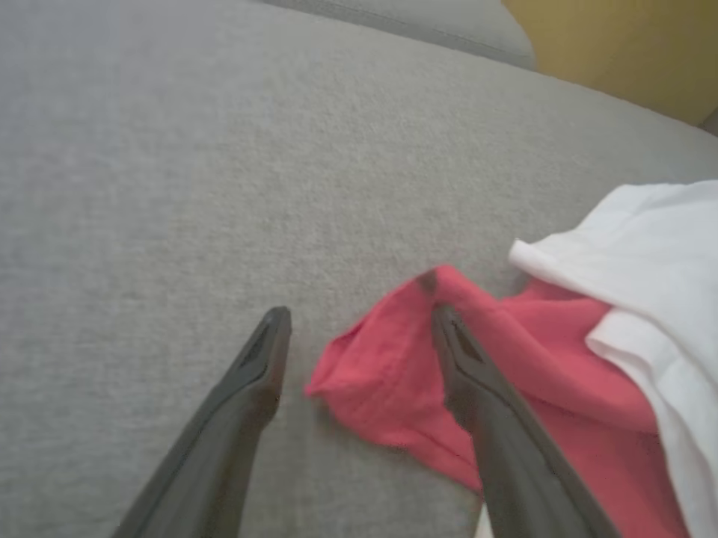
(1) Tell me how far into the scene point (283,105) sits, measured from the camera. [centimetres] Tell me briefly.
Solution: About 17.5 centimetres from the camera.
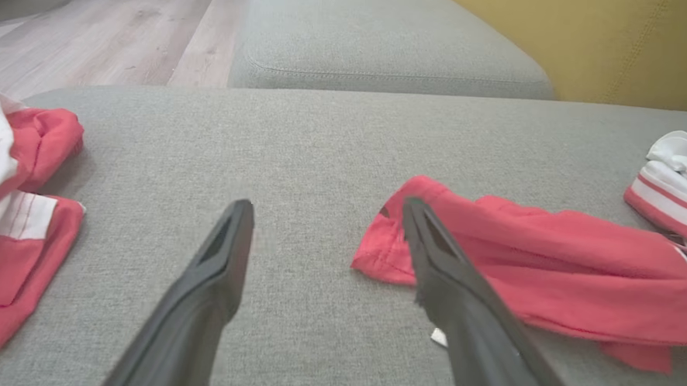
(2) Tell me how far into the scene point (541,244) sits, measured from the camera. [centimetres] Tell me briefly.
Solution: About 20.7 centimetres from the camera.
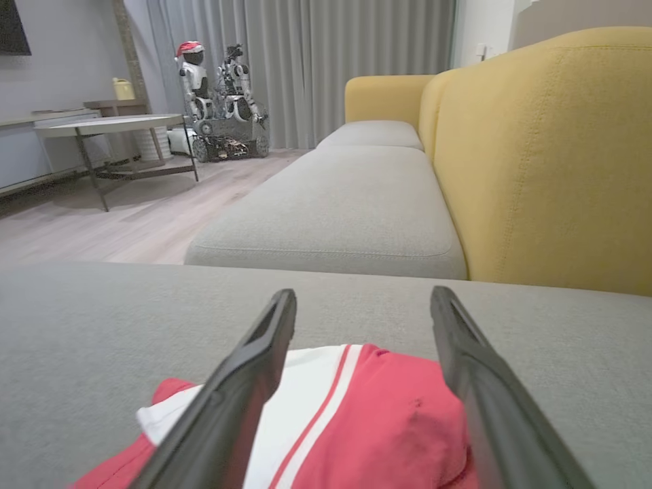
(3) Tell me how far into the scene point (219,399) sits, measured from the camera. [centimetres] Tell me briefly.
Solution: About 7.0 centimetres from the camera.
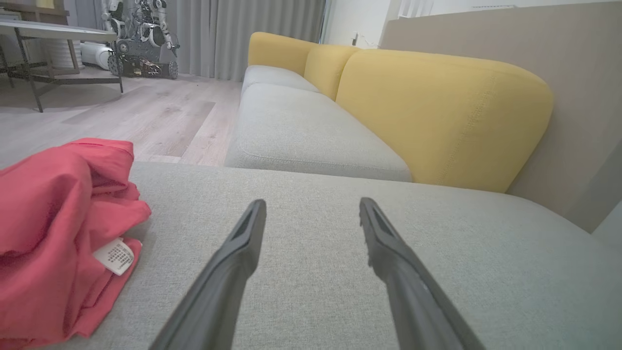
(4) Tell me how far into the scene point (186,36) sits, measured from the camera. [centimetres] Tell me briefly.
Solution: About 301.1 centimetres from the camera.
